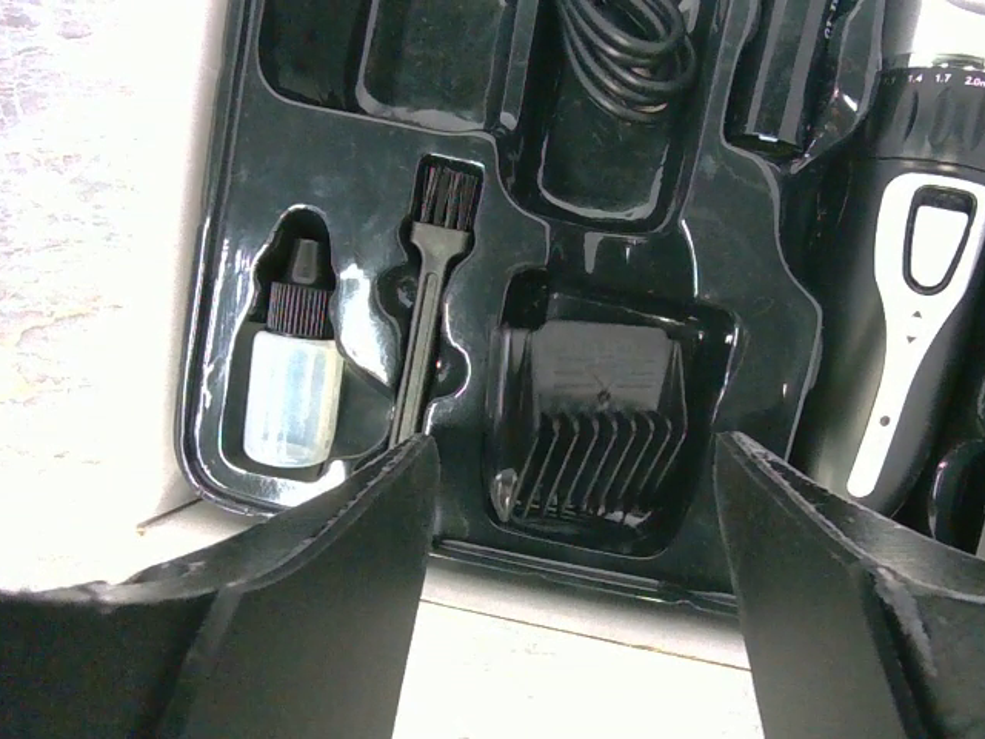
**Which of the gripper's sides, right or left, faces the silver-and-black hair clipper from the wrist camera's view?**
right

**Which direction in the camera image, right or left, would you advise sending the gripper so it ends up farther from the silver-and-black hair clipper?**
left

